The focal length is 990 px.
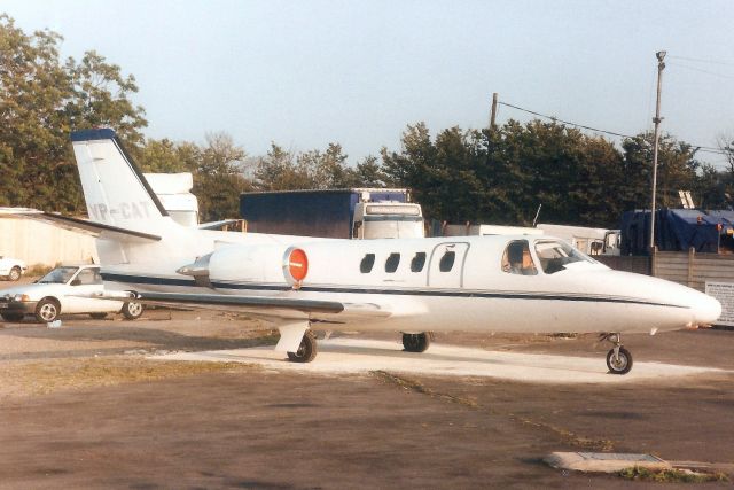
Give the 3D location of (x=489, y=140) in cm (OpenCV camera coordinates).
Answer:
(793, -678, 6450)

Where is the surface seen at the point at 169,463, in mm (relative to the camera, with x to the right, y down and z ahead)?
(-1831, 2017, 9195)

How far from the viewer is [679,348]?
73.3ft

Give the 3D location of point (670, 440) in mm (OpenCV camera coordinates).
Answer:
(3196, 2054, 10469)

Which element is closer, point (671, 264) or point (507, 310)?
point (507, 310)

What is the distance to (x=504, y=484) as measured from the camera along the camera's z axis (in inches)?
325

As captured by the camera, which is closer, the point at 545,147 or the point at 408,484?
the point at 408,484

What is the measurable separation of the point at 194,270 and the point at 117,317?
1132 cm

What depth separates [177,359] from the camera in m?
18.9

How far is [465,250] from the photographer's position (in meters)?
18.1

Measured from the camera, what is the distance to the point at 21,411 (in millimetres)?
12516

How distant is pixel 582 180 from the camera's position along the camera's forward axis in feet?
199

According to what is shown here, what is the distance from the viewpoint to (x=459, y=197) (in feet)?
211

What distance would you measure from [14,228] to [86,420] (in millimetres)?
49968

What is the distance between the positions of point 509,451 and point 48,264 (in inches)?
2138

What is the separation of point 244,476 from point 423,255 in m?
10.4

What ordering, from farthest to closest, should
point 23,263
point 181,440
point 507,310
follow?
point 23,263 → point 507,310 → point 181,440

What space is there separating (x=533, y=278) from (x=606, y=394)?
3244 mm

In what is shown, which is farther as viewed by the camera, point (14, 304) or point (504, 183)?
point (504, 183)

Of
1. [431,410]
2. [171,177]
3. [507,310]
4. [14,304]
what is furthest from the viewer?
[171,177]

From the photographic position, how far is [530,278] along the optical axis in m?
17.2

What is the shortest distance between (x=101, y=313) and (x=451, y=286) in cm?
1508

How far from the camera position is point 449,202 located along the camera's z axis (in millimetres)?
64812
